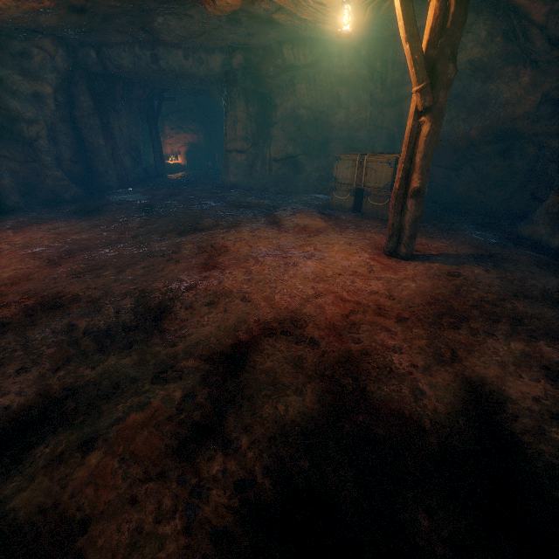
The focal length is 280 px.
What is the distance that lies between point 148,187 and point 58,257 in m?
9.21

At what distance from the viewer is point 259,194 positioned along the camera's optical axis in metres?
11.9

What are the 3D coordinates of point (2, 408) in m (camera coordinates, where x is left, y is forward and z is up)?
(2.39, 2.41, -1.11)

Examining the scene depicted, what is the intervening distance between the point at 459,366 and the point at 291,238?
435cm

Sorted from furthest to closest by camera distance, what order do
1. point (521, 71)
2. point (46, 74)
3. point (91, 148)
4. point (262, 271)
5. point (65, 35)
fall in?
point (91, 148), point (46, 74), point (65, 35), point (521, 71), point (262, 271)

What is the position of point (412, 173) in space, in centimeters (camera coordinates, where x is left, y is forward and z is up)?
(-234, 490, 186)

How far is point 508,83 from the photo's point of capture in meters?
7.71

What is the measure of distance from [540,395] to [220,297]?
3.67 meters

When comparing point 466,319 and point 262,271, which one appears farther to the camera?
point 262,271

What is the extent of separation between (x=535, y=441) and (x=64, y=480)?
137 inches

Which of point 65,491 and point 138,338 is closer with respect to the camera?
point 65,491

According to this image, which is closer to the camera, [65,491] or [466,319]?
[65,491]

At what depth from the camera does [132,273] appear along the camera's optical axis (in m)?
4.68

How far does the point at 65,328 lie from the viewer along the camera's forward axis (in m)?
3.42

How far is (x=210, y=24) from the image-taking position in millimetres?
8391

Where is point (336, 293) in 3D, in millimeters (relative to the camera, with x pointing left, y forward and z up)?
(-872, 4258, -206)

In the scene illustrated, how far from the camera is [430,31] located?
4.07 meters

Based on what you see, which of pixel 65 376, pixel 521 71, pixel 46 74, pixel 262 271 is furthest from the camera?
pixel 46 74

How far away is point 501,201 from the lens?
27.9 feet

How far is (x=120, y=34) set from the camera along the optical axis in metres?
9.40

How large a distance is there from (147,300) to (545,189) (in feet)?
33.0

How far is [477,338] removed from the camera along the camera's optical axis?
332cm

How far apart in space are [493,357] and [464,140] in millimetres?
8819
